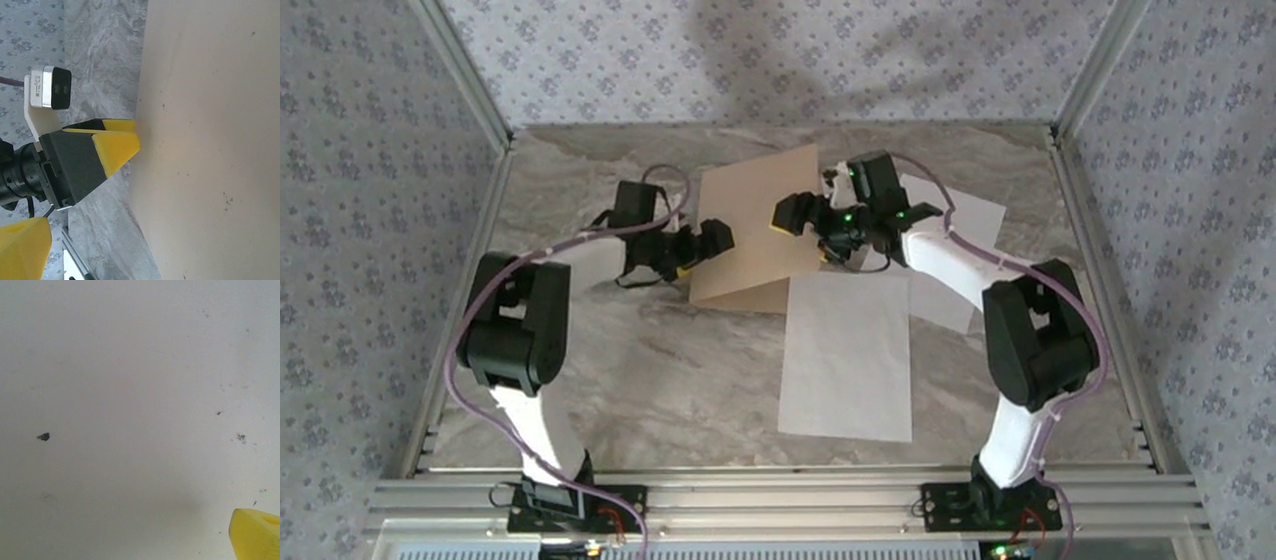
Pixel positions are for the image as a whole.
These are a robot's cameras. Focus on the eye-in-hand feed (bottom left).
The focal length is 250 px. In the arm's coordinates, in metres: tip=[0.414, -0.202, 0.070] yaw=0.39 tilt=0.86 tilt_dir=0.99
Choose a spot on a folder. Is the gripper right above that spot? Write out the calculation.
Folder: pixel (118, 418)
Going straight down, the gripper lands at: (110, 522)
Error right in the image ≈ 0.003 m
Error up in the image ≈ 0.040 m
Image right, in the arm's axes = (cos(yaw), sin(yaw)) = (cos(0.39), sin(0.39)) = (0.925, 0.380)
Image up, in the arm's axes = (-sin(yaw), cos(yaw)) = (-0.380, 0.925)
Move = error right · image right + error up · image up = 0.003 · (0.925, 0.380) + 0.040 · (-0.380, 0.925) = (-0.012, 0.038) m
New position = tip + move = (0.414, -0.202) + (-0.012, 0.038) = (0.402, -0.164) m
Distance to move = √((-0.012)² + 0.038²) = 0.040 m
Lined up (within 0.02 m)? 0.040 ≥ 0.02, so no
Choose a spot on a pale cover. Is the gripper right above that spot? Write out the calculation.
Pale cover: pixel (124, 405)
Going straight down, the gripper lands at: (110, 522)
Error right in the image ≈ 0.005 m
Error up in the image ≈ 0.044 m
Image right, in the arm's axes = (cos(yaw), sin(yaw)) = (cos(0.39), sin(0.39)) = (0.925, 0.380)
Image up, in the arm's axes = (-sin(yaw), cos(yaw)) = (-0.380, 0.925)
Move = error right · image right + error up · image up = 0.005 · (0.925, 0.380) + 0.044 · (-0.380, 0.925) = (-0.012, 0.043) m
New position = tip + move = (0.414, -0.202) + (-0.012, 0.043) = (0.402, -0.159) m
Distance to move = √((-0.012)² + 0.043²) = 0.045 m
Lined up (within 0.02 m)? 0.045 ≥ 0.02, so no
